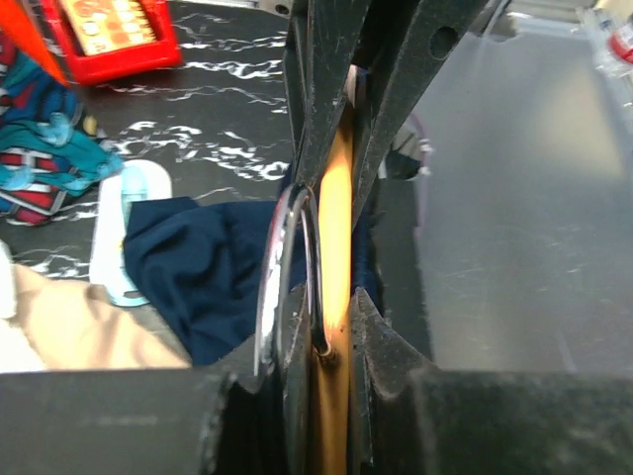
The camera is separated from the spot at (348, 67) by 132 mm.
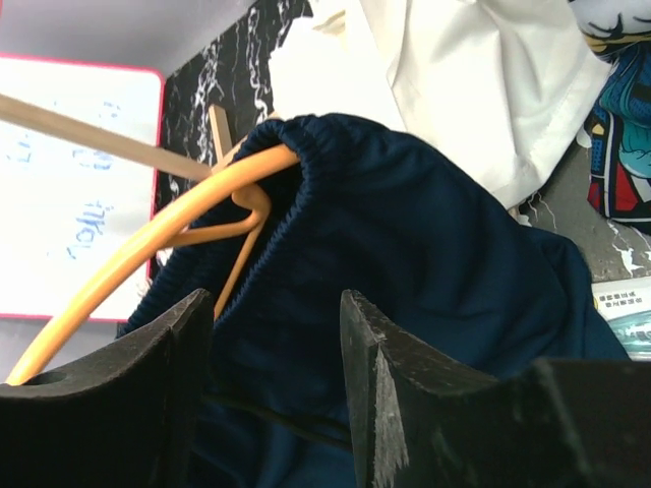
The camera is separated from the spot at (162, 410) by 86 mm.
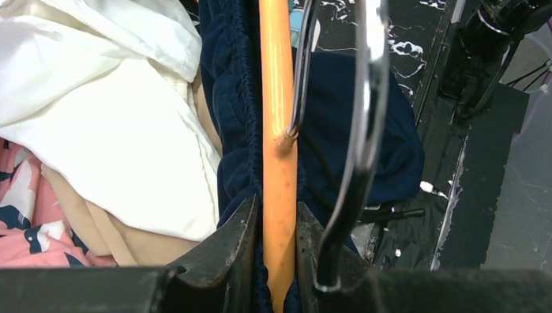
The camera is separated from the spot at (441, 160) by 426 mm.
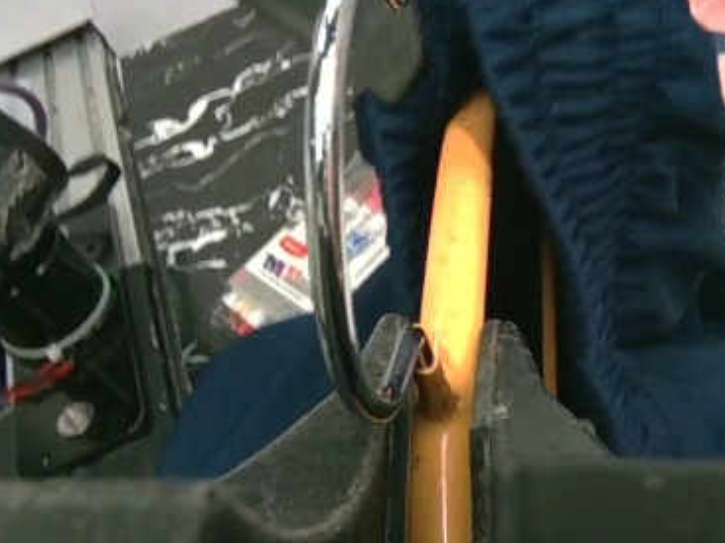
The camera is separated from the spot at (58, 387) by 496 mm.
